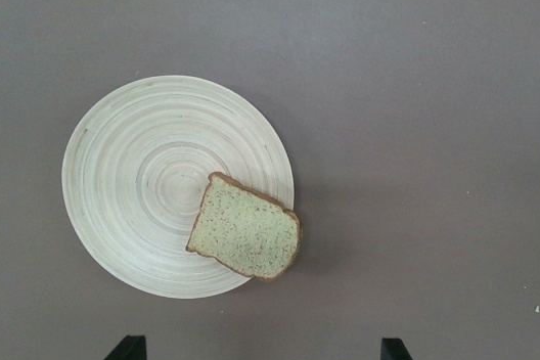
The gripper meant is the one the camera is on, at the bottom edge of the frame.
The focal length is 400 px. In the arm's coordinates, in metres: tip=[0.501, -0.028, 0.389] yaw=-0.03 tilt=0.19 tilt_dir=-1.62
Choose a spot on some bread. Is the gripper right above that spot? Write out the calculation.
Bread: at (242, 229)
Going straight down, the gripper lands at: (282, 166)
Error right in the image ≈ -0.054 m
Error up in the image ≈ -0.079 m
Image right, in the arm's axes = (cos(yaw), sin(yaw)) = (cos(-0.03), sin(-0.03)) = (1.000, -0.030)
Image up, in the arm's axes = (-sin(yaw), cos(yaw)) = (0.030, 1.000)
Move = error right × image right + error up × image up = -0.054 × (1.000, -0.030) + (-0.079) × (0.030, 1.000) = (-0.056, -0.077) m
New position = tip + move = (0.501, -0.028) + (-0.056, -0.077) = (0.445, -0.105) m
Length of the move = √((-0.056)² + (-0.077)²) = 0.095 m
Lined up (within 0.02 m)? 0.095 ≥ 0.02, so no
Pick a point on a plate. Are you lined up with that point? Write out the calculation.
Plate: at (142, 152)
Going straight down, the gripper lands at: (282, 166)
Error right in the image ≈ -0.186 m
Error up in the image ≈ 0.018 m
Image right, in the arm's axes = (cos(yaw), sin(yaw)) = (cos(-0.03), sin(-0.03)) = (1.000, -0.030)
Image up, in the arm's axes = (-sin(yaw), cos(yaw)) = (0.030, 1.000)
Move = error right × image right + error up × image up = -0.186 × (1.000, -0.030) + 0.018 × (0.030, 1.000) = (-0.185, 0.024) m
New position = tip + move = (0.501, -0.028) + (-0.185, 0.024) = (0.316, -0.004) m
Length of the move = √((-0.185)² + 0.024²) = 0.187 m
Lined up (within 0.02 m)? 0.187 ≥ 0.02, so no
